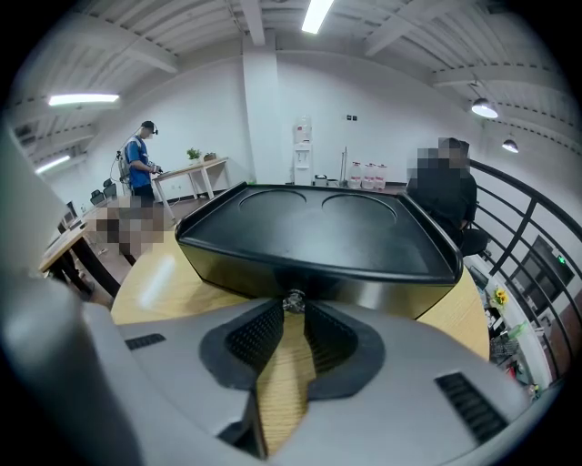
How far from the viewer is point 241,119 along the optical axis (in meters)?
1.957

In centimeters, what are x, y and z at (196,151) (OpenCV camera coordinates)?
(-163.2, -135.5, 188.8)

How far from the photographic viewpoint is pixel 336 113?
6.395ft

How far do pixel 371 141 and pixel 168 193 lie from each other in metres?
4.542

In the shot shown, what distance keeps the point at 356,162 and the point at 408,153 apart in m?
1.339

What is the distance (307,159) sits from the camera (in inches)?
85.59

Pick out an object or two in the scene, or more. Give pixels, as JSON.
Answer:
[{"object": "tiny metal knob", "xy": [293, 300]}]

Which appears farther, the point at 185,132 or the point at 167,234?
the point at 185,132

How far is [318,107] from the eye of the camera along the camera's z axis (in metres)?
1.901

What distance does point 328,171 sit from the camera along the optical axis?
2.532 metres

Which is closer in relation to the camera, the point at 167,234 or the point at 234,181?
the point at 167,234

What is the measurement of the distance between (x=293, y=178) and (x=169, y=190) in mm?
2866

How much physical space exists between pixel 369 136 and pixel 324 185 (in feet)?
4.569

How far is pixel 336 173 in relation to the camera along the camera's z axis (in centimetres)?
255.4

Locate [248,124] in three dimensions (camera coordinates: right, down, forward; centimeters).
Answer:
(-71.8, -175.1, 188.0)

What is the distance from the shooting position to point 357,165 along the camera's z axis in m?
2.365

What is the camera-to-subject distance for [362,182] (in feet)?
8.253

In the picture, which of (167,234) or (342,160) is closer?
(167,234)
